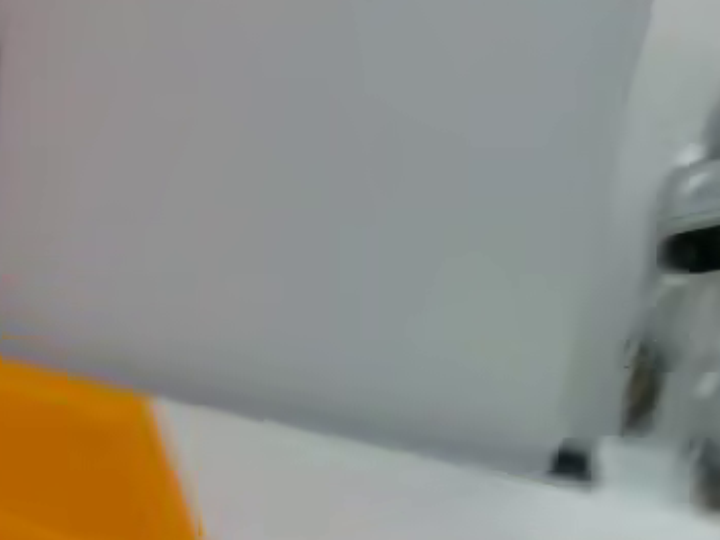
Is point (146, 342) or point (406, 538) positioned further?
point (146, 342)

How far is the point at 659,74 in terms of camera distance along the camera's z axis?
249.6cm

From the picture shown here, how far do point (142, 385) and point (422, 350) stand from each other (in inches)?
7.52

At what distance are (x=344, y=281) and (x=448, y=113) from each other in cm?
12.8

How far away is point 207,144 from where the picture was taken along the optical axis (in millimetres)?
812

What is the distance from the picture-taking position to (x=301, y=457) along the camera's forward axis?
2.490ft

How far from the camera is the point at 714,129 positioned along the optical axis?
2.12m

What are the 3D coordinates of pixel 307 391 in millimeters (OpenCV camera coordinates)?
(-35, 82, 834)

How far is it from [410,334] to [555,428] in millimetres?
115

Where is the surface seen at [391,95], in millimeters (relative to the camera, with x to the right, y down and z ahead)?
(20, -110, 788)

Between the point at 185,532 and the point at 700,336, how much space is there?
1516 mm

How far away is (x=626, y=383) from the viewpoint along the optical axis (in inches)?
98.59

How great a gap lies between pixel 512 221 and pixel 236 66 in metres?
0.20

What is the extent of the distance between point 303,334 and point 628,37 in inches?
11.09

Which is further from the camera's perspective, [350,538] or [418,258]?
[418,258]

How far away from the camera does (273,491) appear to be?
70.2cm

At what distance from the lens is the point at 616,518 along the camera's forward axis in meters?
0.75

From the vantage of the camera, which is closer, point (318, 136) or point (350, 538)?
point (350, 538)

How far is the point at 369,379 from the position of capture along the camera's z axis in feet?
2.71

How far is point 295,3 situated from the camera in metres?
0.79

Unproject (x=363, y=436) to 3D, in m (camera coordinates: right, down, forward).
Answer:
(0.002, 0.112, 0.834)
